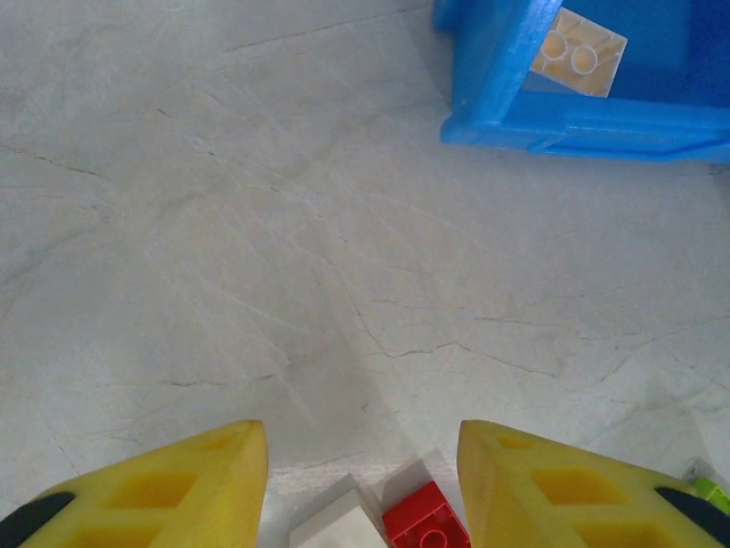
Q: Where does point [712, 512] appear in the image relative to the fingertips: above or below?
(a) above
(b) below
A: b
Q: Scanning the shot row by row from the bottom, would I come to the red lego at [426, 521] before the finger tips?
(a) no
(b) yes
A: b
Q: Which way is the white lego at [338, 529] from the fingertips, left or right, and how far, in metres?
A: 0.010 metres to the left
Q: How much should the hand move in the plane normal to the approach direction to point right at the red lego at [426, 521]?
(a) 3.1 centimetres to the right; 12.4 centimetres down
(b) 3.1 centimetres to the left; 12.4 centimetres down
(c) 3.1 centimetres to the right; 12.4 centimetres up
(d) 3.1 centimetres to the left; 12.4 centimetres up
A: a
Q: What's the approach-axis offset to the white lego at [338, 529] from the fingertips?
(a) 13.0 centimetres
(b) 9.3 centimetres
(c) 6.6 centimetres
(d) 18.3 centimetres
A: c
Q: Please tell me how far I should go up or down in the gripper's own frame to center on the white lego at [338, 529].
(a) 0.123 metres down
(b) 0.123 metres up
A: a
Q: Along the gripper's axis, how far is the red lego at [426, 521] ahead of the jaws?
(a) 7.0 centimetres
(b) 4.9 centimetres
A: a
